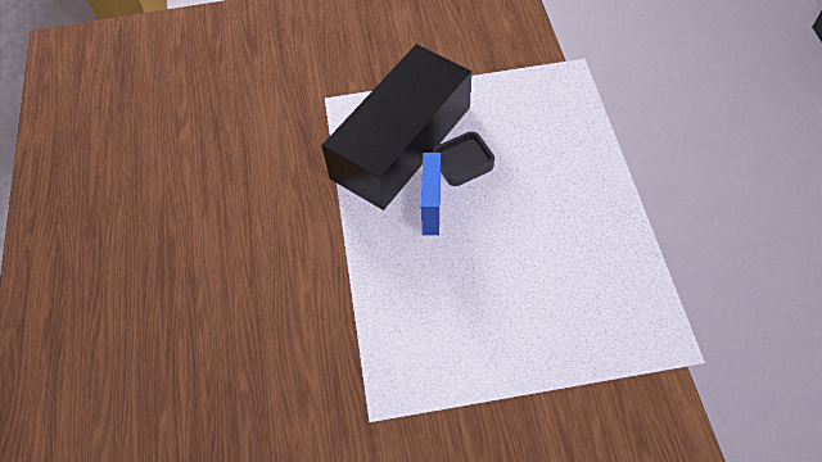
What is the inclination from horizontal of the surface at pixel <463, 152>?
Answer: 1°.
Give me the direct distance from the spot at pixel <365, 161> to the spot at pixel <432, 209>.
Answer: 11.8 centimeters.
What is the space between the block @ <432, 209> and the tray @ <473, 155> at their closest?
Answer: 1.0 centimeters.
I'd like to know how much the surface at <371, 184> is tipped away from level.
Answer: 90°.
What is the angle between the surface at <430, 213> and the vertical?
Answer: 1°.
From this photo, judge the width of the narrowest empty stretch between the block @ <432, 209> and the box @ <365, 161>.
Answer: 2.2 centimeters.
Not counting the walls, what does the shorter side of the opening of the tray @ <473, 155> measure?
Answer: 5.9 centimeters.
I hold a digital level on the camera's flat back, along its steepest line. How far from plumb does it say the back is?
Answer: 59°.
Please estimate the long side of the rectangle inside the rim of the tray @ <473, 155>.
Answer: 6.8 centimeters.
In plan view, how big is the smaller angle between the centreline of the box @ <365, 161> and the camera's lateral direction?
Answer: 55°.
